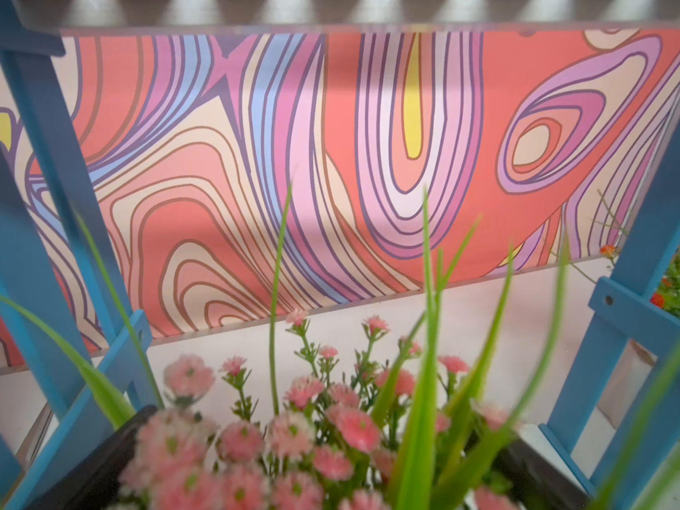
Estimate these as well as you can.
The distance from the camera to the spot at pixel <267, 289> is 16.3 in.
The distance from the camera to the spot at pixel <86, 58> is 10.3 in.
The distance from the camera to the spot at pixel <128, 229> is 12.8 in.
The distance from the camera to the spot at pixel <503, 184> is 19.2 in.
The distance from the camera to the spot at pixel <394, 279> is 19.0 in.
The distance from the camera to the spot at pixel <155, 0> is 3.7 in.
